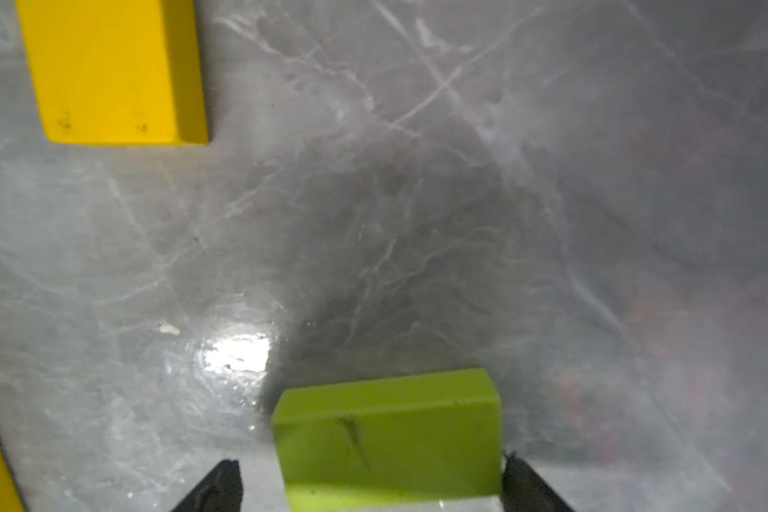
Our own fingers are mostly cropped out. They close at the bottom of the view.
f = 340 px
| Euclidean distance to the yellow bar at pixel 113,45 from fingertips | 11.2 centimetres |
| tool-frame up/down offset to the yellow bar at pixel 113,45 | up 9.8 centimetres |
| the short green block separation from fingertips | 1.7 centimetres |
